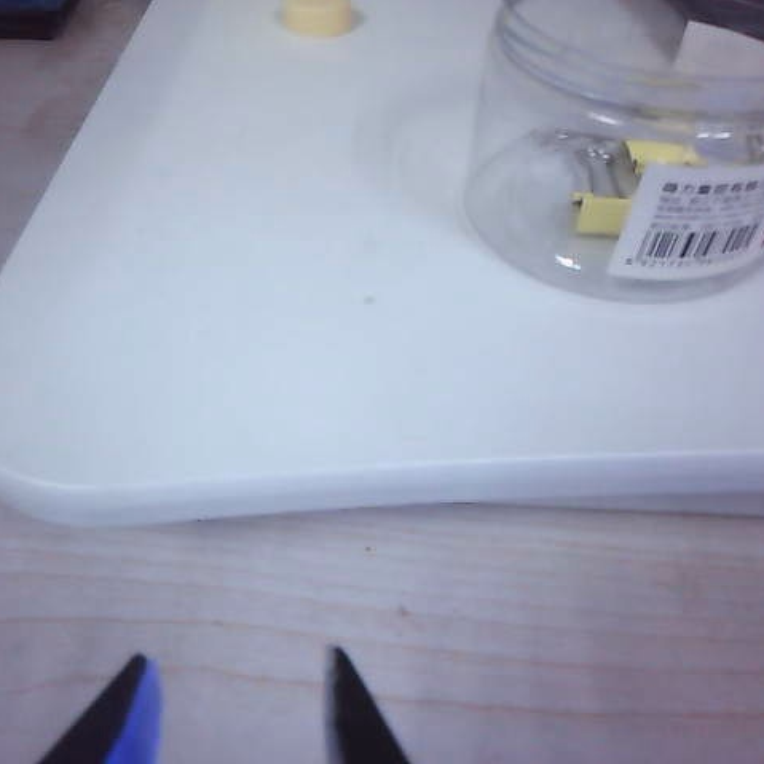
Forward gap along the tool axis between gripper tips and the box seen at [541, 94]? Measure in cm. 14.3 centimetres
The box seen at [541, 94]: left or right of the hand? right
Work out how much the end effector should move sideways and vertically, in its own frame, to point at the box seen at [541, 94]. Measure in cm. right 6.9 centimetres, up 5.2 centimetres
